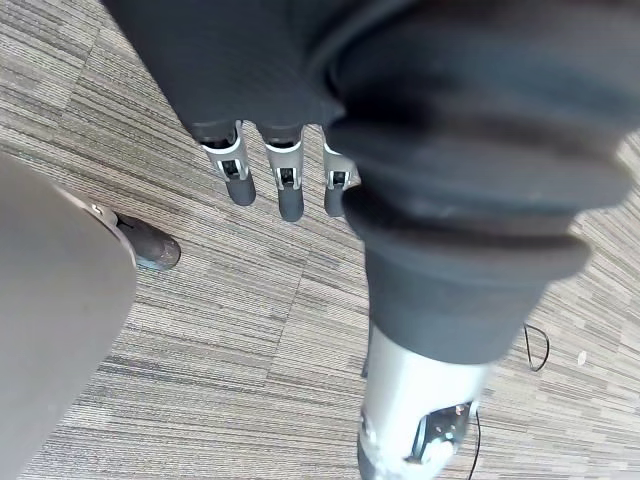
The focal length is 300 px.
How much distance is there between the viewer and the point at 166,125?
48.2 cm

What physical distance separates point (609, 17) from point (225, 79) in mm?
71

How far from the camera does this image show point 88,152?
449 millimetres

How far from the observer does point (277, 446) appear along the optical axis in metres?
0.60

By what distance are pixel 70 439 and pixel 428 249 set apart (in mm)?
658

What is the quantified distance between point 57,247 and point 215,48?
150 mm

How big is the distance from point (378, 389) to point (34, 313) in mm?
154

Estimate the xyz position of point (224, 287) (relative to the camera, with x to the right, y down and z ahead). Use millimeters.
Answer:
(-188, 68, 540)

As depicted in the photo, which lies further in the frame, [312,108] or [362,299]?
[362,299]

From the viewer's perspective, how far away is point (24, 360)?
4.99 inches

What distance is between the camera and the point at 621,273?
1.09 meters

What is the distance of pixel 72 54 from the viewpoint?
1.418 feet

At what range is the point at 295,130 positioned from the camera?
122 mm

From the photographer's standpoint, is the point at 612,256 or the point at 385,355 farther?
the point at 612,256

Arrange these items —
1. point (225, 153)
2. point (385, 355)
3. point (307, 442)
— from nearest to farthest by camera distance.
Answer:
point (385, 355)
point (225, 153)
point (307, 442)

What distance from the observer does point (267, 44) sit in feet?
0.20

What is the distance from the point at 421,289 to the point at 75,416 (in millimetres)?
630

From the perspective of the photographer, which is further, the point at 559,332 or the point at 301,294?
the point at 559,332

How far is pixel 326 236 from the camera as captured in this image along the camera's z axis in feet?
1.99

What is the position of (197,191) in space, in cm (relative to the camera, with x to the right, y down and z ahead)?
(-22.3, -9.9, 50.9)

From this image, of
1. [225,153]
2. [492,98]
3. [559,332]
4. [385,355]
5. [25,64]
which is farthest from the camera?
[559,332]

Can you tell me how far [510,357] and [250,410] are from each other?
72.6cm

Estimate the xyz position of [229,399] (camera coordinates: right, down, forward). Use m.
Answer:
(-0.185, 0.277, 0.558)
